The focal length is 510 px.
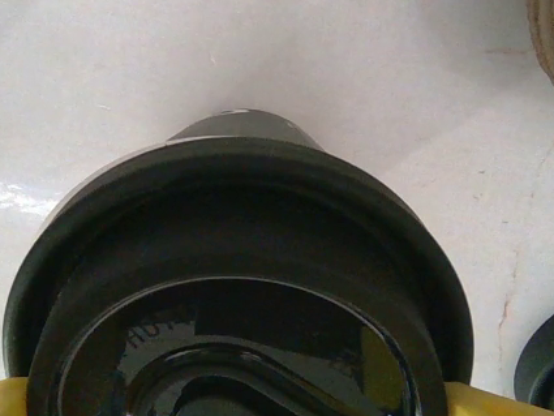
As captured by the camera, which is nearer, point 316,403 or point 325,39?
point 316,403

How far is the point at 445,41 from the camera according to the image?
0.620 feet

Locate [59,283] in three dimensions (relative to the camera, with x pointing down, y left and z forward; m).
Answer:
(0.014, 0.039, 0.088)

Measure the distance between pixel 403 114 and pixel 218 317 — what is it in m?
0.140

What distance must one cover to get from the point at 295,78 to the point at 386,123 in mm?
38

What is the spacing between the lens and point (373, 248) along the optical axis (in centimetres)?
8.7

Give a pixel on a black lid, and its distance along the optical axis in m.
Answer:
(239, 348), 0.081 m

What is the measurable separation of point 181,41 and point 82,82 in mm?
41

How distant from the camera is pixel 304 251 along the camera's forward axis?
7.5cm

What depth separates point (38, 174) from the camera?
0.199m

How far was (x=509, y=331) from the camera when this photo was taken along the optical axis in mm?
232

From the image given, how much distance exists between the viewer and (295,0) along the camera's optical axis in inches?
7.17

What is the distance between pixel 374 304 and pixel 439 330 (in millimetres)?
29

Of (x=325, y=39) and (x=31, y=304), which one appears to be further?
(x=325, y=39)

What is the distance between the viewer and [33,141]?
0.194 m

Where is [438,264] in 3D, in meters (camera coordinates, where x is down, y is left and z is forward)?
(0.010, -0.028, 0.092)

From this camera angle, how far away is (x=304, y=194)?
0.086 m
